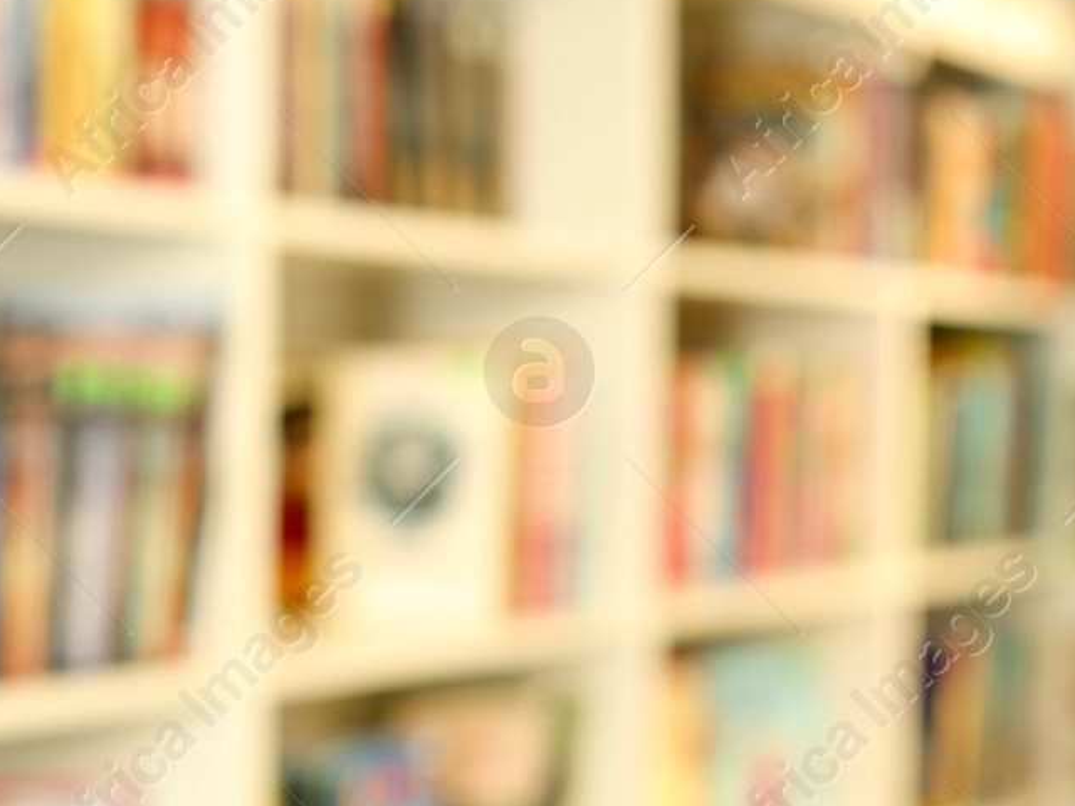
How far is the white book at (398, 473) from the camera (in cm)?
288.5
